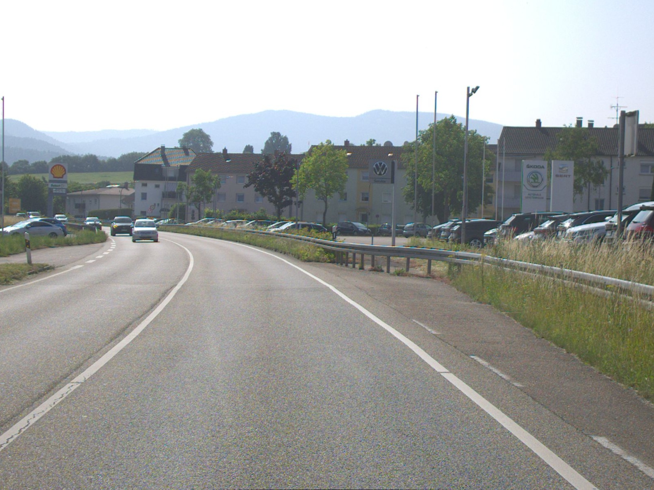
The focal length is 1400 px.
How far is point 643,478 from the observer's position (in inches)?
337

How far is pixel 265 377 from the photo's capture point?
13.9 metres

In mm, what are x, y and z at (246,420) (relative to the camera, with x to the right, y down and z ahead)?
(-626, 1359, 10915)

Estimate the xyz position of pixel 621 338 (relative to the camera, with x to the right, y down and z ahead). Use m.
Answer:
(3.42, 1.09, 16.33)

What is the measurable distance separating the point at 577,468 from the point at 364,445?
158 cm

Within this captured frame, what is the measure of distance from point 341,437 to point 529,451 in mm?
1349

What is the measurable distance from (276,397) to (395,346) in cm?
527

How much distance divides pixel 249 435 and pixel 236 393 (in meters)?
2.40

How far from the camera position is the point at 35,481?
328 inches

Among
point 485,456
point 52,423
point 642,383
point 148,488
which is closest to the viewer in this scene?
point 148,488

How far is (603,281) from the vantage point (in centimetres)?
1930

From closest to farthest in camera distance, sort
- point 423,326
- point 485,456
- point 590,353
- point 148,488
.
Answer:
point 148,488, point 485,456, point 590,353, point 423,326

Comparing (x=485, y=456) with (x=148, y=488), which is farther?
(x=485, y=456)

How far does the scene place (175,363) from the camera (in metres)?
15.2

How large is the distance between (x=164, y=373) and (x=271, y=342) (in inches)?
147

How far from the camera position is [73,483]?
8.28 meters

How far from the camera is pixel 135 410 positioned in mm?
11439

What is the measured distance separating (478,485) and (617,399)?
4.72 metres

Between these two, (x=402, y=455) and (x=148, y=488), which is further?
(x=402, y=455)

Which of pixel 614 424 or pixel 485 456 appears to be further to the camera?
pixel 614 424

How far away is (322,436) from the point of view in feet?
33.4

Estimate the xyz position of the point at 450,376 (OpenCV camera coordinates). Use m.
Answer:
(1.24, 1.32, 14.11)

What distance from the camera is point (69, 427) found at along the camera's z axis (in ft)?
34.3
